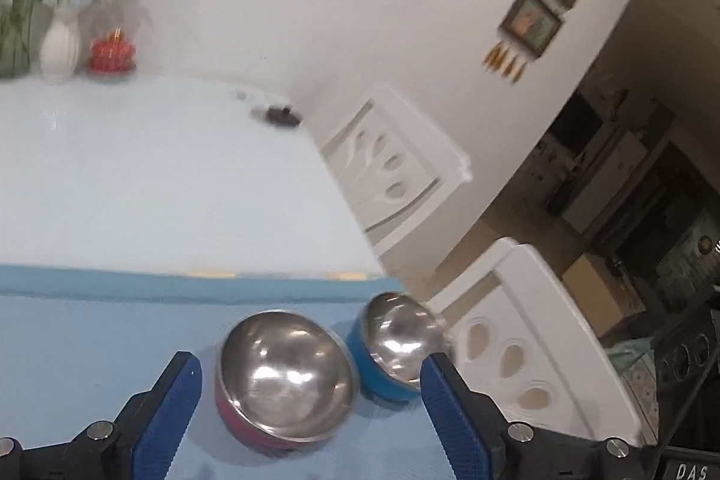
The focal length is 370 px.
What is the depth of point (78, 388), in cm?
24.2
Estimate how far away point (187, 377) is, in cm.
10.3
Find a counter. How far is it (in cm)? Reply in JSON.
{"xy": [121, 185], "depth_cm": 42.3}
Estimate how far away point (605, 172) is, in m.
3.24
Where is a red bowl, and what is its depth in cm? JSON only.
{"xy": [286, 385], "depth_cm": 30.5}
